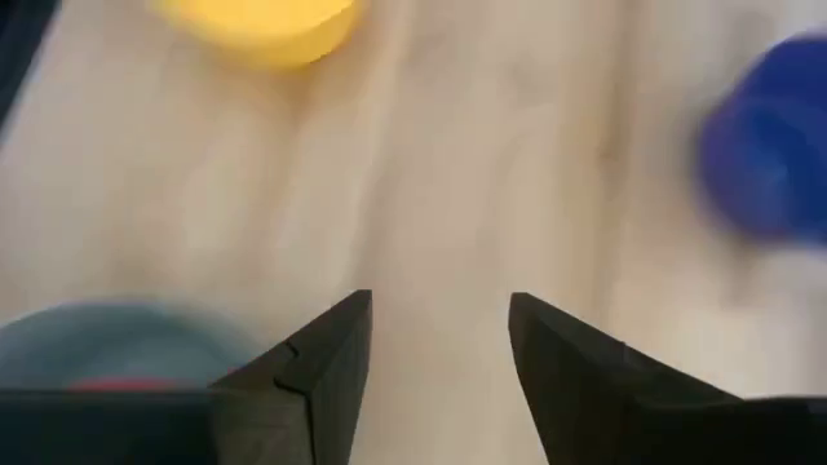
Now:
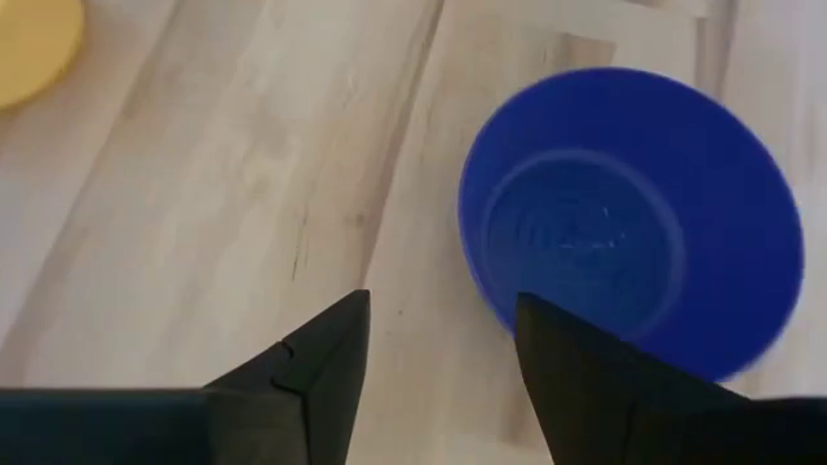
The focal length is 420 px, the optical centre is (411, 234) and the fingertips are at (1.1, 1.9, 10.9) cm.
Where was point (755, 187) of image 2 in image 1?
out of view
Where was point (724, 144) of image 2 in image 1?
out of view
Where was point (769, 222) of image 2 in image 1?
out of view
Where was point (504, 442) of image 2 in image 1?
[725, 309]
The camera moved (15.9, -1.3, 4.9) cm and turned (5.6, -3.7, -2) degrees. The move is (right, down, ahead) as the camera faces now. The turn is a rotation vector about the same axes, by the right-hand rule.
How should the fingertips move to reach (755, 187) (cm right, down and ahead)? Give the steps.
Same point in image 1: out of view, so can't triangulate
Depth ≈ 17.0 cm
Right of the camera ≈ 14.1 cm
Down from the camera ≈ -1.9 cm
Offset = (right, down, depth) − fingertips = (14.1, -1.9, 17.0) − (1.1, 1.9, 10.9) = (13.0, -3.8, 6.1) cm
Between the fingers? no
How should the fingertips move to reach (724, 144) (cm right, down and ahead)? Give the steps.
Same point in image 1: out of view, so can't triangulate
Depth ≈ 17.6 cm
Right of the camera ≈ 13.3 cm
Down from the camera ≈ -3.8 cm
Offset = (right, down, depth) − fingertips = (13.3, -3.8, 17.6) − (1.1, 1.9, 10.9) = (12.2, -5.7, 6.7) cm
Between the fingers? no
